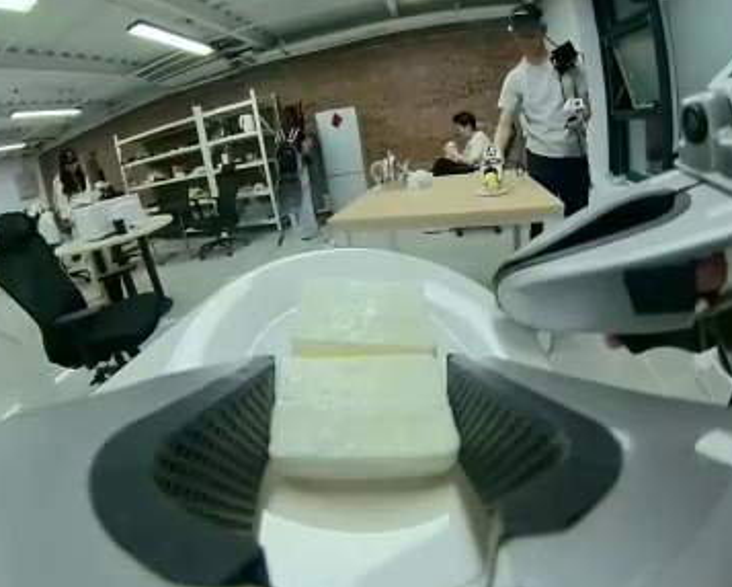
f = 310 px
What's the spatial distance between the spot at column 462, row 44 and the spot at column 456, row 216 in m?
Just about 3.49 meters.

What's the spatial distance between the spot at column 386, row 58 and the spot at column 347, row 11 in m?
Just about 0.81 meters.

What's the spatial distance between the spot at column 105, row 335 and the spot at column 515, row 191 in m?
Just about 2.00 meters.

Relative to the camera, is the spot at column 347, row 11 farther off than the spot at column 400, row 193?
Yes.

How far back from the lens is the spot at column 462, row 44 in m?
3.01 meters.

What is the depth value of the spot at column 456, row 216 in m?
About 1.17 meters from the camera.

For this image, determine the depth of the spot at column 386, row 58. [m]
3.24 meters from the camera.

